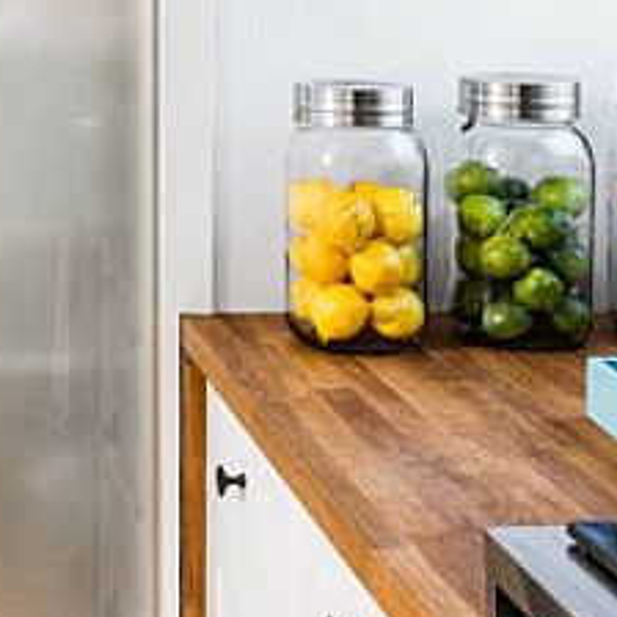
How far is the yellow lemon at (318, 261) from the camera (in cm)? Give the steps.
Edges: (288, 258), (348, 258)
Actual size ~ 6.7 cm
Size in pixels = 348 - 288 = 60 px
Focal length ~ 2270 px
Depth = focal length * actual size / size in pixels = 2270 * 6.7 / 60 = 253.5 cm
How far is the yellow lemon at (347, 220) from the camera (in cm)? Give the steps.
Edges: (348, 188), (348, 253)
Actual size ~ 7.3 cm
Size in pixels = 253 - 188 = 65 px
Depth = focal length * actual size / size in pixels = 2270 * 7.3 / 65 = 254.9 cm
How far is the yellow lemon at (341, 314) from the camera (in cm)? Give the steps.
Edges: (338, 283), (338, 345)
Actual size ~ 6.8 cm
Size in pixels = 345 - 283 = 62 px
Depth = focal length * actual size / size in pixels = 2270 * 6.8 / 62 = 249.0 cm
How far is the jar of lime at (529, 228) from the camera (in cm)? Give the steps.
Edges: (515, 75), (515, 347)
Actual size ~ 30.8 cm
Size in pixels = 347 - 75 = 272 px
Depth = focal length * actual size / size in pixels = 2270 * 30.8 / 272 = 257.0 cm
